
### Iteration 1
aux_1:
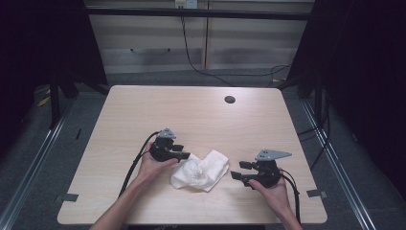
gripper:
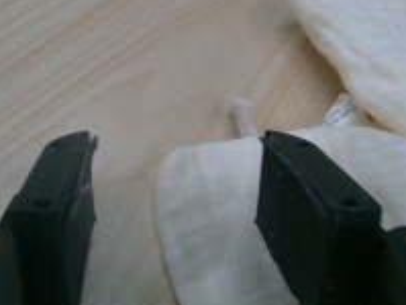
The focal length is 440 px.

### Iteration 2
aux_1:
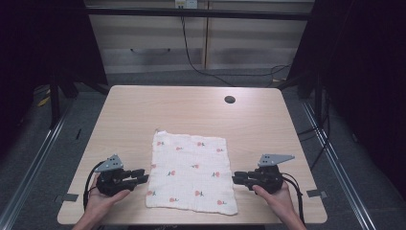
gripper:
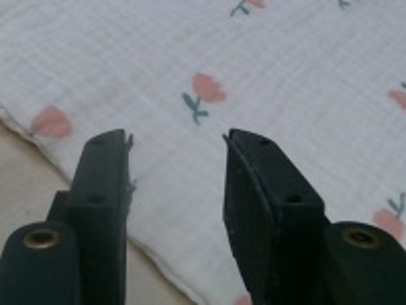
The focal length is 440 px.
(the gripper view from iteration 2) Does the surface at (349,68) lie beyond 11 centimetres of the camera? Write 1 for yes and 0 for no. 1
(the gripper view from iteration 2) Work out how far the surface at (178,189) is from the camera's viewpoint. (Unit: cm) Somewhere near 16.8 centimetres.
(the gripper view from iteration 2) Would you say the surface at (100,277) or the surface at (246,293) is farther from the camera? That would be the surface at (246,293).
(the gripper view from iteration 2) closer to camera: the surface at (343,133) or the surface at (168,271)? The surface at (168,271), by the look of it.
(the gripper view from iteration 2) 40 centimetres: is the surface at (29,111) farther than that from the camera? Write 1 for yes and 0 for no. 0
